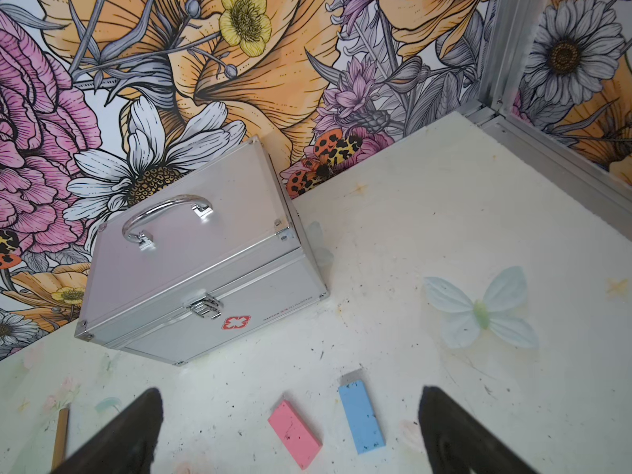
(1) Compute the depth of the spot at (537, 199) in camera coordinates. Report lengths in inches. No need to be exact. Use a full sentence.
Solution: Along the camera's viewing axis, the spot at (537, 199) is 14 in out.
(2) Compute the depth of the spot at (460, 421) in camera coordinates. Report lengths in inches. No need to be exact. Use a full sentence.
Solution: Along the camera's viewing axis, the spot at (460, 421) is 3 in out.
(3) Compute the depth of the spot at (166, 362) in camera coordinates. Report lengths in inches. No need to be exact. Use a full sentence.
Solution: Along the camera's viewing axis, the spot at (166, 362) is 14 in out.
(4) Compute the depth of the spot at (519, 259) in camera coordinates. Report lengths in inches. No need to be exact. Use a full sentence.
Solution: Along the camera's viewing axis, the spot at (519, 259) is 13 in out.
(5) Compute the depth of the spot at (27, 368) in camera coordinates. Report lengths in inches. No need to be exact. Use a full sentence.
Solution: Along the camera's viewing axis, the spot at (27, 368) is 18 in out.
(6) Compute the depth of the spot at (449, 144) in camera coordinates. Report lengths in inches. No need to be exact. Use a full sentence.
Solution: Along the camera's viewing axis, the spot at (449, 144) is 18 in out.
